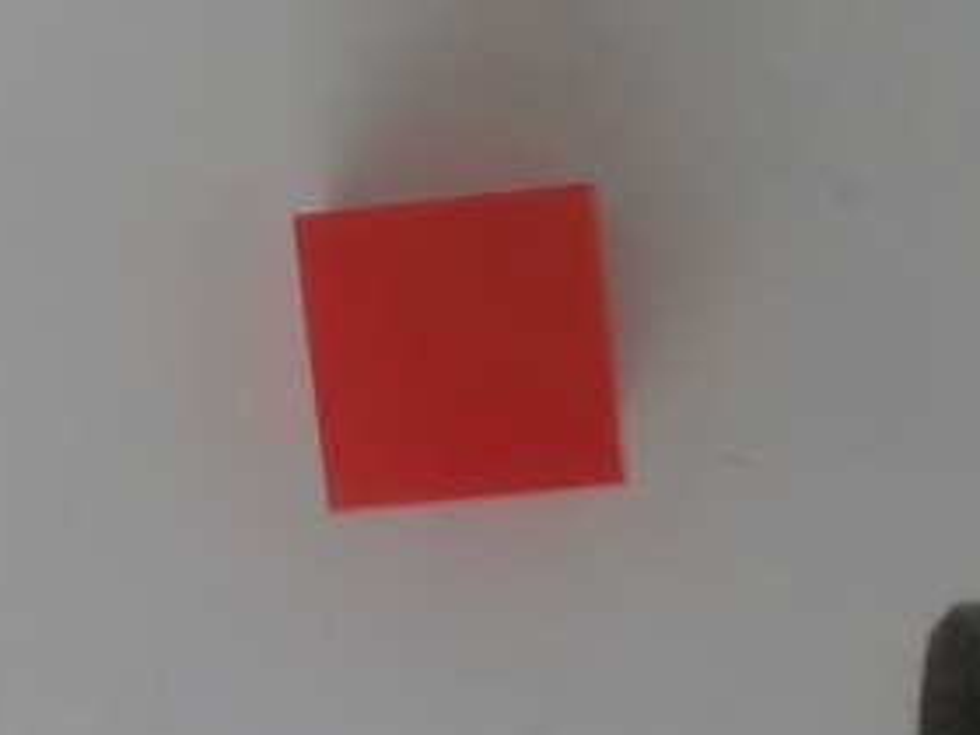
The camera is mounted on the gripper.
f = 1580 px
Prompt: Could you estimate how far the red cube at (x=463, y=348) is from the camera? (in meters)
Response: 0.253 meters.

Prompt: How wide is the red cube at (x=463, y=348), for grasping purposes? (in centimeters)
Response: 4.9 centimeters.

